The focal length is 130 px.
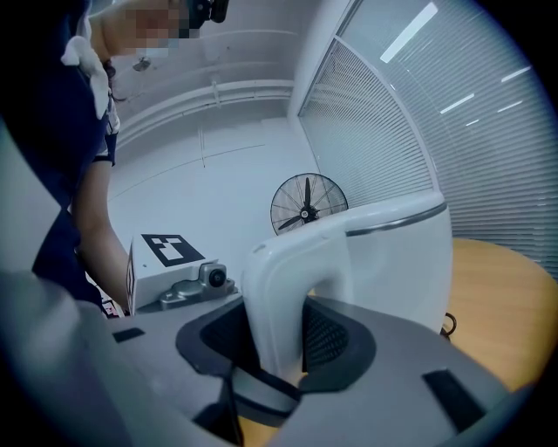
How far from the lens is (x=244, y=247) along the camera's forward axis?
1.461 metres

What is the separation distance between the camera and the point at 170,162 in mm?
1393

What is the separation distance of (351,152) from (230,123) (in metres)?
1.642

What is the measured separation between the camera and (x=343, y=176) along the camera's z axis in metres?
1.110

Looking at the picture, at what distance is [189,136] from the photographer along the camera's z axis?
1441 millimetres

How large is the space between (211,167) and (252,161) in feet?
1.717

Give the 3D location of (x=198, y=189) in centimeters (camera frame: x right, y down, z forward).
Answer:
(-98.8, -42.1, 143.5)

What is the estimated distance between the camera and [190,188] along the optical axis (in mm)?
1422

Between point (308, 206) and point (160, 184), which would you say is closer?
point (308, 206)

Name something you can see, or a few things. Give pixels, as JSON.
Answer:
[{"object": "handle", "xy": [279, 271]}]

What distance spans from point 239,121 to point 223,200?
1.177m

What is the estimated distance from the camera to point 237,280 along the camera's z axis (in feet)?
4.683

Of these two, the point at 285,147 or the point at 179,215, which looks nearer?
the point at 179,215

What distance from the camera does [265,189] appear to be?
1533 mm

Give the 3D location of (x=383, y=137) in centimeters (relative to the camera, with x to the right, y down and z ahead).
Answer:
(67.1, -56.2, 62.8)

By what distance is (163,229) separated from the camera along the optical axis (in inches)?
53.11

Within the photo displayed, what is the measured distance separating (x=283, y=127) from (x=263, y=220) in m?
1.364
